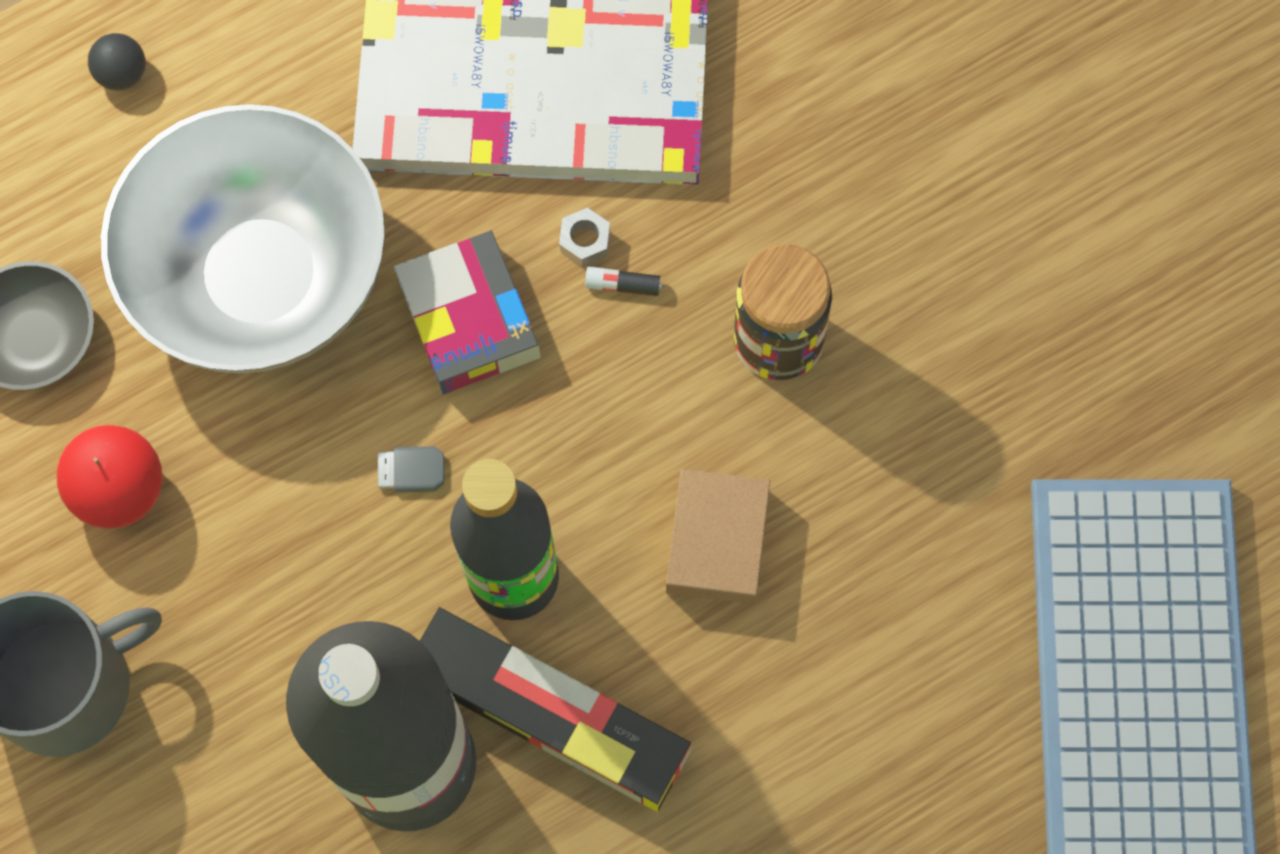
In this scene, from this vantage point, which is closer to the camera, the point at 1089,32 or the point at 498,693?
the point at 498,693

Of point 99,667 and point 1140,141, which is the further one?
point 1140,141

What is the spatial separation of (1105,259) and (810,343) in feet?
0.761

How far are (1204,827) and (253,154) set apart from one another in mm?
767

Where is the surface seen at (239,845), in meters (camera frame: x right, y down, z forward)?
(-0.255, 0.267, 1.568)

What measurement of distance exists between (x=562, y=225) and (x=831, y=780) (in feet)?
1.357

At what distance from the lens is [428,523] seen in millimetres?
1626

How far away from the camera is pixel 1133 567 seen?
62.78 inches

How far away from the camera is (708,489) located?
1.602 metres

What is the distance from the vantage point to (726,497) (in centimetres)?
160.0

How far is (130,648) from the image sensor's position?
5.194ft

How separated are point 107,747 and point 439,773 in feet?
0.895

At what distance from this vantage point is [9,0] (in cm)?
268.4

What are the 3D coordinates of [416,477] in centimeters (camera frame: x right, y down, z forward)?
(-14.8, 3.3, 162.6)

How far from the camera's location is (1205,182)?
1.688m

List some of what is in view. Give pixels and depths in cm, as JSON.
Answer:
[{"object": "jar", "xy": [782, 312], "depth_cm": 154.9}, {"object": "nut", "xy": [577, 224], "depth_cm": 167.3}]

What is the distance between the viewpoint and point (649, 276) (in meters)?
1.659
